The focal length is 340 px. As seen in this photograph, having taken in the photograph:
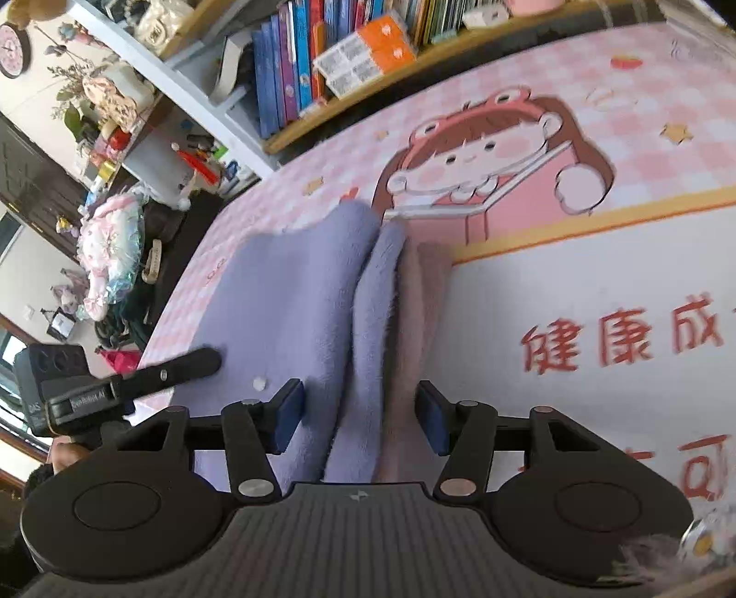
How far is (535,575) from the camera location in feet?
0.108

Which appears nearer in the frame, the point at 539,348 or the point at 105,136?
the point at 539,348

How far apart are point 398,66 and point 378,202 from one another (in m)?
0.271

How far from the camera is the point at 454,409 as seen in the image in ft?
0.312

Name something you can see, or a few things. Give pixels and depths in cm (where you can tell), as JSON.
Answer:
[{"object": "folded lavender fleece garment", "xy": [295, 295]}, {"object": "pink checked tabletop", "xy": [598, 285], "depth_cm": 13.4}]

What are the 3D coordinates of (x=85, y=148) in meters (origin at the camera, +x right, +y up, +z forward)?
(-0.809, 0.471, 0.707)

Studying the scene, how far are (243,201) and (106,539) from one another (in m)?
0.670

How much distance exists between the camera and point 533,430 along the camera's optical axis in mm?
72

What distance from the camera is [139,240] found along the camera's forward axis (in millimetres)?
624

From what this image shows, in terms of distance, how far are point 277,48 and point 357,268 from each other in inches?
21.24

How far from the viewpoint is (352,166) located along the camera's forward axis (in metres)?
0.383

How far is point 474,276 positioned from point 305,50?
1.658 feet

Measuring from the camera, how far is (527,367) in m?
0.140

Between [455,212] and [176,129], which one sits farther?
[176,129]

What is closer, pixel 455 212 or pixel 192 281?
pixel 455 212

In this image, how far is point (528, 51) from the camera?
29.4 cm

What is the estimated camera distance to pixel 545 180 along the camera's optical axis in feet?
0.617

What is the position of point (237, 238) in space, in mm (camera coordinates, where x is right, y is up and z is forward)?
(-186, 106, 512)
